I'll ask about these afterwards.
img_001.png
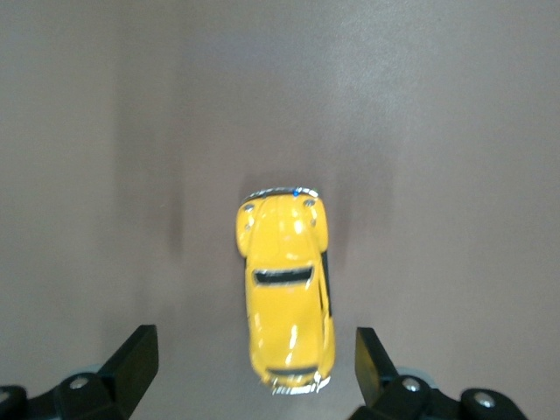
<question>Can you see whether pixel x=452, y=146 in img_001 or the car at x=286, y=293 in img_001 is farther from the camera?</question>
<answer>pixel x=452, y=146 in img_001</answer>
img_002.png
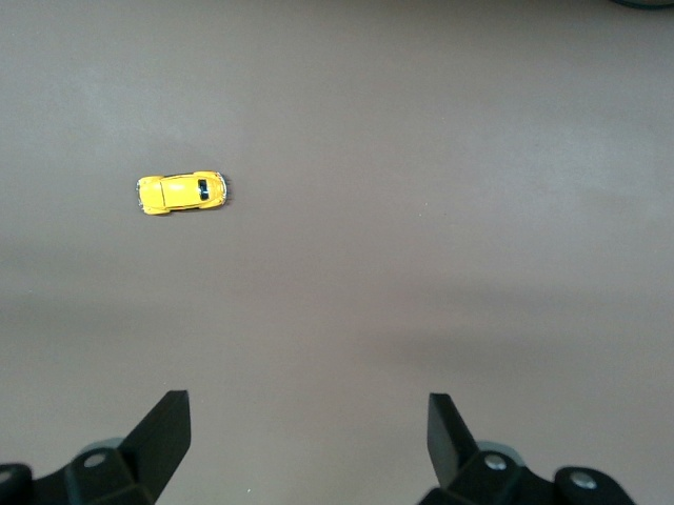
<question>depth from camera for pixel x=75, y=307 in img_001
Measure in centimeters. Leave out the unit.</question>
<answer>20</answer>
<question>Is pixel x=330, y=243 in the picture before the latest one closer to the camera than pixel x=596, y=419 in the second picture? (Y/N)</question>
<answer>Y</answer>
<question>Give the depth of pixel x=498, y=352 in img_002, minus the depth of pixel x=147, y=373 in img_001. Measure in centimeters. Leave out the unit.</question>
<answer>43</answer>
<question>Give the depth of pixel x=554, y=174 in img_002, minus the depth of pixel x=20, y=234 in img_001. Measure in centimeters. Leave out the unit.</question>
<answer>34</answer>
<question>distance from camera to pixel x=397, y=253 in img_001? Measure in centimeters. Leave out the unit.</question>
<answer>19</answer>
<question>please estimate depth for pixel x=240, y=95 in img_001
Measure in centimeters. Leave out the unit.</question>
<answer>18</answer>
